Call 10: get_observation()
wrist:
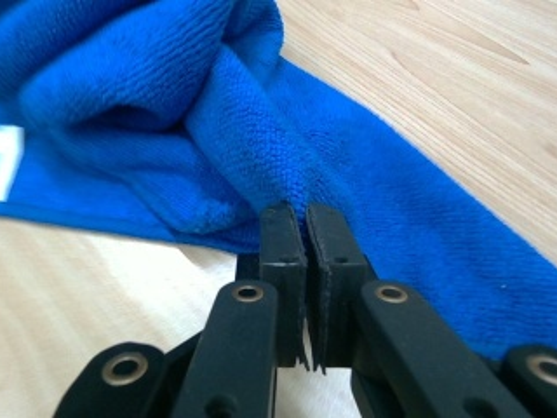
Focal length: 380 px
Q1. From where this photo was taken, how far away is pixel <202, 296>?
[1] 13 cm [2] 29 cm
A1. [1]

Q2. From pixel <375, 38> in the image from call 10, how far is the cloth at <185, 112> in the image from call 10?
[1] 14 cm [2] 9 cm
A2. [1]

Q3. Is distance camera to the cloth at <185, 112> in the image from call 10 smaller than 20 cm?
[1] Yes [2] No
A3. [1]

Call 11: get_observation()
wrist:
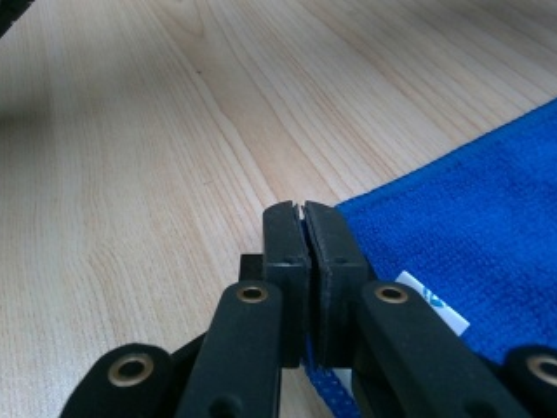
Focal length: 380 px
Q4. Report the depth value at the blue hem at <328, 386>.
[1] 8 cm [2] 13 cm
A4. [1]

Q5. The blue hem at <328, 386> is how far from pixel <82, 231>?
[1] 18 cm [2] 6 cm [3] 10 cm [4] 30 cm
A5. [3]

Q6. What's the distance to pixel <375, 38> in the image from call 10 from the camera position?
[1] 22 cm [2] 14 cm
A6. [1]

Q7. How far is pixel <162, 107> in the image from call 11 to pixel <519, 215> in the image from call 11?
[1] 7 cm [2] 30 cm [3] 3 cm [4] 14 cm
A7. [4]

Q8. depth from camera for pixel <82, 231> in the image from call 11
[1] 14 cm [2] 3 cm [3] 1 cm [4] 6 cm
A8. [1]

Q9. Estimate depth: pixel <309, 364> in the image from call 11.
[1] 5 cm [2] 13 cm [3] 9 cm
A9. [3]

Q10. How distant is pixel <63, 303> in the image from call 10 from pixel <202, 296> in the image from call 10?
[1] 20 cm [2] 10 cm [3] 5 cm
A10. [3]

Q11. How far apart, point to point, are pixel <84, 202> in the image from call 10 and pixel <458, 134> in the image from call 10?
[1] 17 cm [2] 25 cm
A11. [1]

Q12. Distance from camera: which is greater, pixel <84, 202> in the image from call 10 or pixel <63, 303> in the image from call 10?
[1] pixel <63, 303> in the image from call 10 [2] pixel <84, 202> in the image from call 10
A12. [2]

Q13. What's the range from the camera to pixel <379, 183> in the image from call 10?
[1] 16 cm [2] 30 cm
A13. [1]

